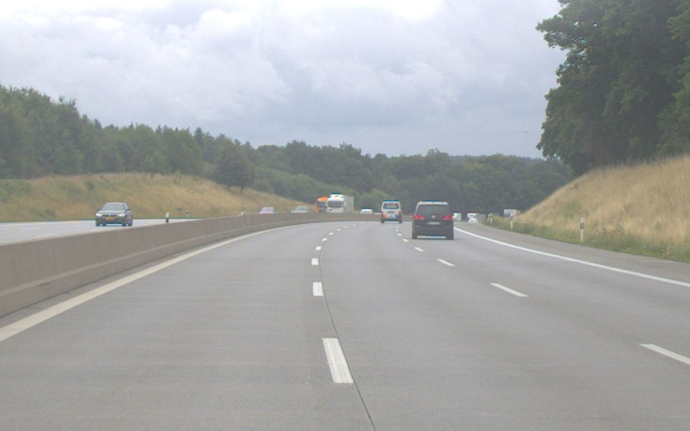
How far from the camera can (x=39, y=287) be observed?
30164 millimetres

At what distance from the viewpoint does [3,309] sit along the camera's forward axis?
26.4 m

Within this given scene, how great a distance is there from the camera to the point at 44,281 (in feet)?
102

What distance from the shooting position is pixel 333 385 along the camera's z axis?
1772 cm

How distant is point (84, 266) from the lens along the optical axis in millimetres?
36179

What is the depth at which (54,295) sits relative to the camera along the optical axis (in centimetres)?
3134

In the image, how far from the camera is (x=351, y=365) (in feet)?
64.6
